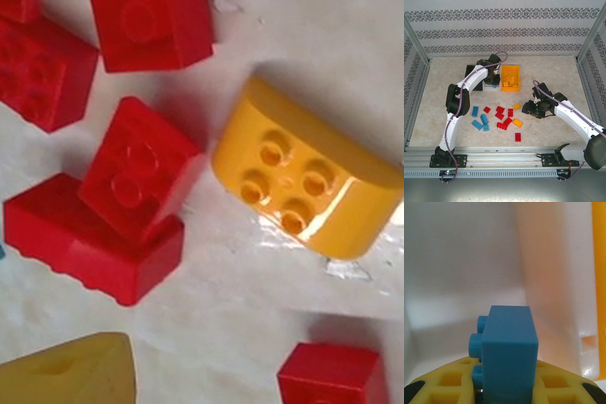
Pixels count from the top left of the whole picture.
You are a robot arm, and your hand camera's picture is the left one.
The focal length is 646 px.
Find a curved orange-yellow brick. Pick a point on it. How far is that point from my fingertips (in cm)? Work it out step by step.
Where the fingertips would meet: at (284, 364), depth ≈ 9.3 cm
Curved orange-yellow brick: at (305, 169), depth ≈ 19.5 cm
Ahead = object depth - fingertip depth = 19.5 - 9.3 = 10.2 cm
Right of the fingertips ≈ 0.7 cm
Down from the fingertips ≈ -2.1 cm
Distance = √(ahead² + right² + down²) = √(10.2² + 0.7² + (-2.1)²) = 10.4 cm
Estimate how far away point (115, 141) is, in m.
0.22
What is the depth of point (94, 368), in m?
0.08
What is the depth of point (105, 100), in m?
0.25
